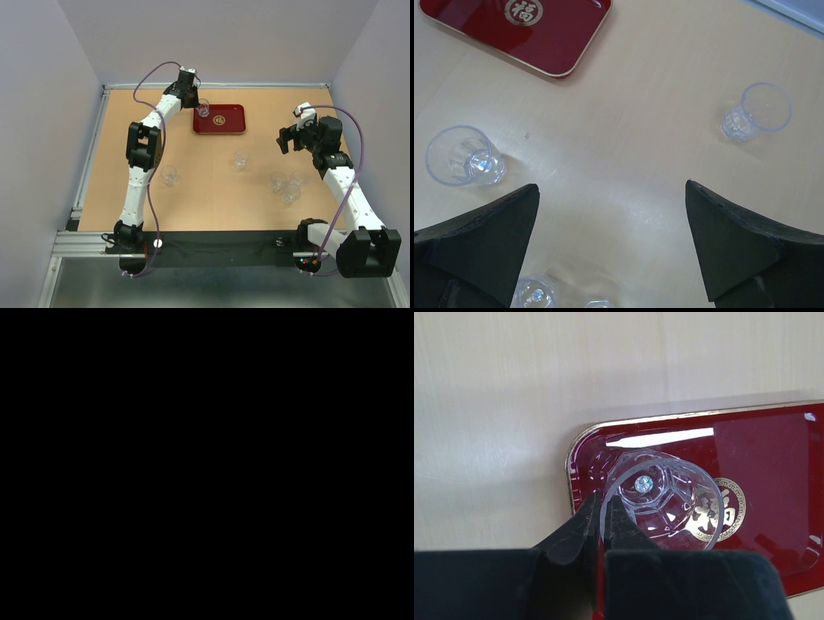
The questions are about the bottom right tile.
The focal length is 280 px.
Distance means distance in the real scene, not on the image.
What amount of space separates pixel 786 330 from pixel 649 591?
27.0 centimetres

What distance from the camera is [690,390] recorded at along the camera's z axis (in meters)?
0.214

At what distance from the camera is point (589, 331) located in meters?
0.190

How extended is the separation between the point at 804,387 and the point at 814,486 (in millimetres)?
89

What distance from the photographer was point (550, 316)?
0.183m

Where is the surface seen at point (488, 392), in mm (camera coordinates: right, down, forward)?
(-86, -49, 180)

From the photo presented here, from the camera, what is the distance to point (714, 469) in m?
0.224

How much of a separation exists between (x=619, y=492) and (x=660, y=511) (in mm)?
32

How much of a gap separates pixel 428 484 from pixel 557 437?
0.292 feet

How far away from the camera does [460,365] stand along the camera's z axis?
0.174 m

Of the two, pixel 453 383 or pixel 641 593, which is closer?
pixel 641 593

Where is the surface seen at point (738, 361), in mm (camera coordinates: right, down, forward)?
(96, -84, 221)

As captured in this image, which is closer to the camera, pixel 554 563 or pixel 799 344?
pixel 554 563

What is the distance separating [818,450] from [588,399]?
0.684 feet

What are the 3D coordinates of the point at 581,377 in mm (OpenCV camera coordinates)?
(-26, -62, 193)

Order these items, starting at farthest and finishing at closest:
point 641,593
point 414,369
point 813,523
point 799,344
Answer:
1. point 813,523
2. point 799,344
3. point 414,369
4. point 641,593

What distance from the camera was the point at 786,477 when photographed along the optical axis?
242mm

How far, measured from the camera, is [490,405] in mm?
181

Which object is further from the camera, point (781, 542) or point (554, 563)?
point (781, 542)

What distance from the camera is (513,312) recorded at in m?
0.178

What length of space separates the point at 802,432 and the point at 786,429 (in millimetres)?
17

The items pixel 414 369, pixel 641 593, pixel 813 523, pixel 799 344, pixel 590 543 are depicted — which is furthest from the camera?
pixel 813 523

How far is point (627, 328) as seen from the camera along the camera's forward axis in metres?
0.197
